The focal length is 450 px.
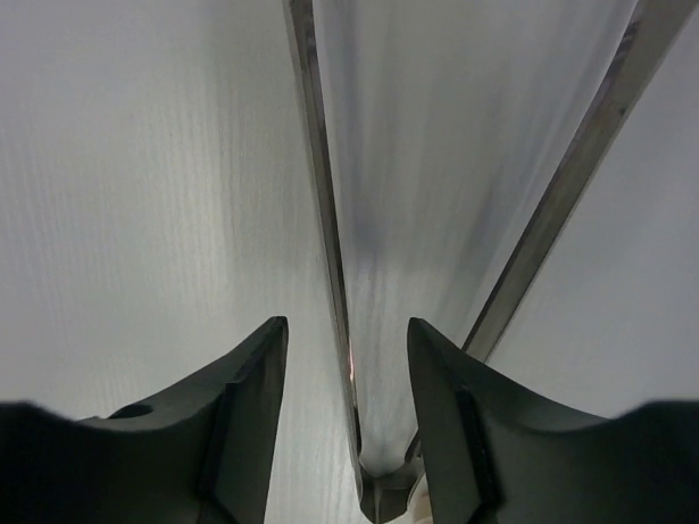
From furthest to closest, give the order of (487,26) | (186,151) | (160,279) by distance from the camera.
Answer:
(160,279)
(186,151)
(487,26)

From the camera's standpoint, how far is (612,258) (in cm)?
16.1

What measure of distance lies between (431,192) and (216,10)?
0.288 feet

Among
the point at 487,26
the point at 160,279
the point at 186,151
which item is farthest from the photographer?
the point at 160,279

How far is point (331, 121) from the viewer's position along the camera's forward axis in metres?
0.146

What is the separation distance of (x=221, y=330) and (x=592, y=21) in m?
0.167

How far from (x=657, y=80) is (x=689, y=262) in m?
0.068

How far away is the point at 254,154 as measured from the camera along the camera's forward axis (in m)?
0.151

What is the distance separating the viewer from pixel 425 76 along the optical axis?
0.139m

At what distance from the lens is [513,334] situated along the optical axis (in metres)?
0.177

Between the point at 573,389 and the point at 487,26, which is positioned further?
the point at 573,389

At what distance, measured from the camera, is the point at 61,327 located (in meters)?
0.187

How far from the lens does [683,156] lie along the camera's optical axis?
14.5 centimetres

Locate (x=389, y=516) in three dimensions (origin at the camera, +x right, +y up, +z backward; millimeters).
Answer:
(20, -127, -219)

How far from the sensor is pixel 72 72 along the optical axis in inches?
5.63

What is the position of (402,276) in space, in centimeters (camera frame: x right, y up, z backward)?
(2.0, -0.6, -16.8)

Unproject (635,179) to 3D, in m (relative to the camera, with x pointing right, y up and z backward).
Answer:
(0.097, 0.028, -0.149)

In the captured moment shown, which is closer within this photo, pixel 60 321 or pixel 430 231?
pixel 430 231

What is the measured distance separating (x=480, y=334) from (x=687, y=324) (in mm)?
80

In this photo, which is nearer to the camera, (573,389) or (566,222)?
(566,222)

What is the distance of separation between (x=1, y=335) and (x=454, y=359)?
0.641 ft

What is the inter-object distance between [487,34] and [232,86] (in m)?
0.080

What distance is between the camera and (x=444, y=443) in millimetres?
92
